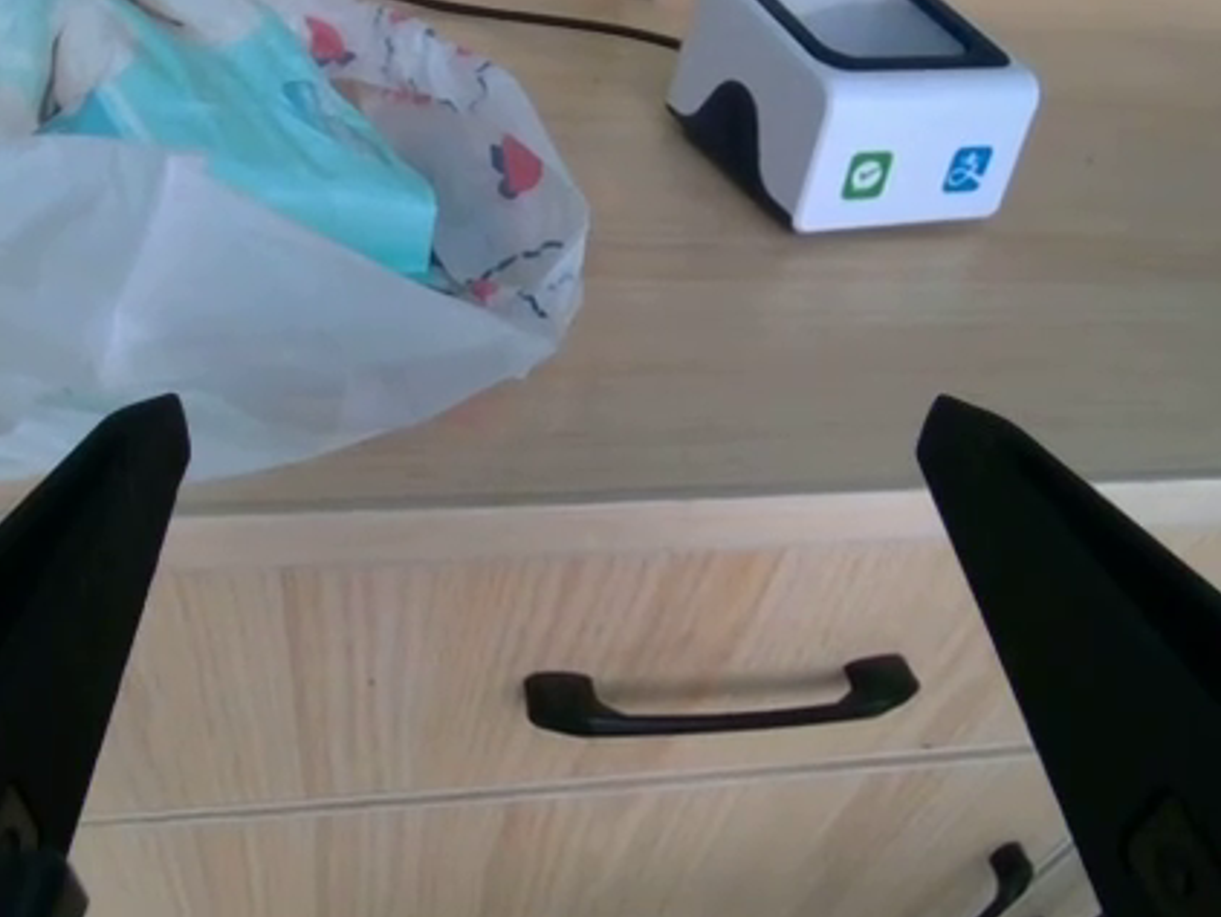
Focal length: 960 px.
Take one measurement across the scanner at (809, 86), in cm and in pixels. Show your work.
Real span ≈ 13.3 cm
Edge pixels: (684, 48), (1021, 152)
Span in the image = √((1021 - 684)² + (152 - 48)²) = 353 px
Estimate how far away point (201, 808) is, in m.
0.327
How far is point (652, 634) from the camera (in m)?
0.286
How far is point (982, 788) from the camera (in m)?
0.388
